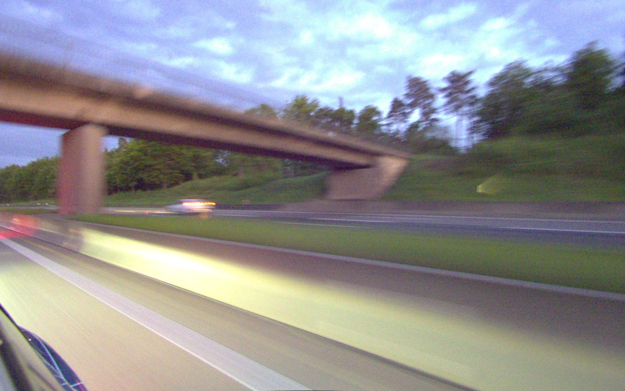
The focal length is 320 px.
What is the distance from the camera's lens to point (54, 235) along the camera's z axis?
1124 centimetres

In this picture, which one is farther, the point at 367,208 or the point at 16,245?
the point at 367,208

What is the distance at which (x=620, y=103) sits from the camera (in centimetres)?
3313

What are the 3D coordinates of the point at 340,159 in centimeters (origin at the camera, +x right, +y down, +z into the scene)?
(289, -299, 2870)

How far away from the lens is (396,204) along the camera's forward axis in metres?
28.9

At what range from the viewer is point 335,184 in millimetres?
35108

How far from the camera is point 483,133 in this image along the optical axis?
66639mm

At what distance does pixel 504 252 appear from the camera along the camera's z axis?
3.20m

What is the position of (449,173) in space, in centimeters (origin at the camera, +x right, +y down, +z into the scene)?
(1335, -189, 3058)

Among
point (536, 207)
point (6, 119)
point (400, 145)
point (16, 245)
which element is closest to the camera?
point (16, 245)

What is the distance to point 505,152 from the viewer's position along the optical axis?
2815 cm

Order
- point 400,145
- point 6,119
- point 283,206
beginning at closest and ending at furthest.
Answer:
point 6,119, point 400,145, point 283,206

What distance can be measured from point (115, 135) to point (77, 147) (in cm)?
313

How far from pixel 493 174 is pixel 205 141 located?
2407 centimetres

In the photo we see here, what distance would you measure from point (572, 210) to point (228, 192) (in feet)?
146

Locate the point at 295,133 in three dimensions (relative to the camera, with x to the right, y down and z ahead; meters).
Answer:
(-0.83, -4.06, 22.23)

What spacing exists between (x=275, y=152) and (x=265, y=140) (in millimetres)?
1807

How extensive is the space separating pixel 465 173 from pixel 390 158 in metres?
7.31

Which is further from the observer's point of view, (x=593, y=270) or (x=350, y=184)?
(x=350, y=184)

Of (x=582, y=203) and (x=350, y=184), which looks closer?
(x=582, y=203)

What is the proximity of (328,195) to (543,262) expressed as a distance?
111 feet

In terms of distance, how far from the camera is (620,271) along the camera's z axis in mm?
2375

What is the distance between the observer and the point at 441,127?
69.6m
